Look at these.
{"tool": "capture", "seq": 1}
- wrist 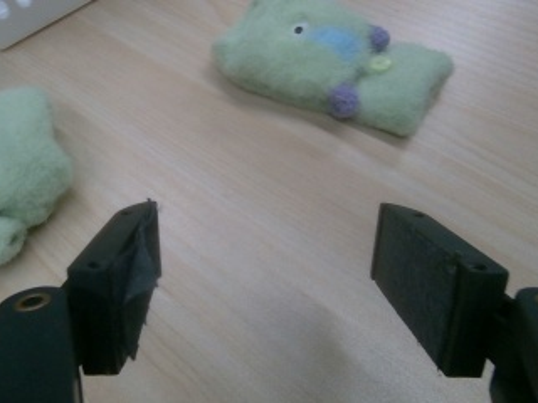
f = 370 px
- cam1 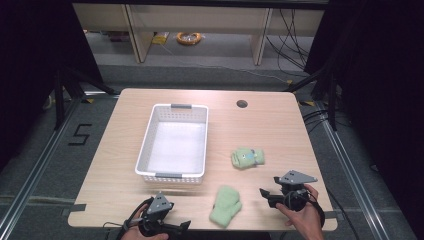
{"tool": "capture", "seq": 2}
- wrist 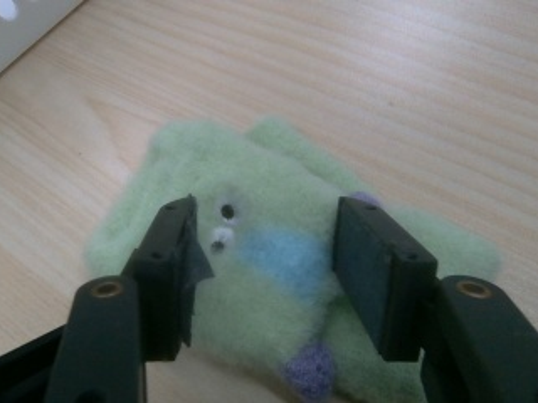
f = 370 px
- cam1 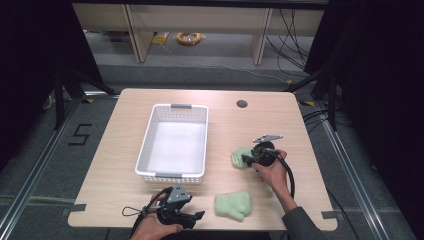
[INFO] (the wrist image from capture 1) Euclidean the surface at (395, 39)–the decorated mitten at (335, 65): 7.2 centimeters
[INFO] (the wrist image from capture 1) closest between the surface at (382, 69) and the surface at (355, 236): the surface at (355, 236)
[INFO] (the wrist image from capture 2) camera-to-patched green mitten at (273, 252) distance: 8.8 centimeters
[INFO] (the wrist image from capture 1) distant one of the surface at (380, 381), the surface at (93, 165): the surface at (93, 165)
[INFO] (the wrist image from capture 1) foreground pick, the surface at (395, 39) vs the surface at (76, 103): the surface at (76, 103)
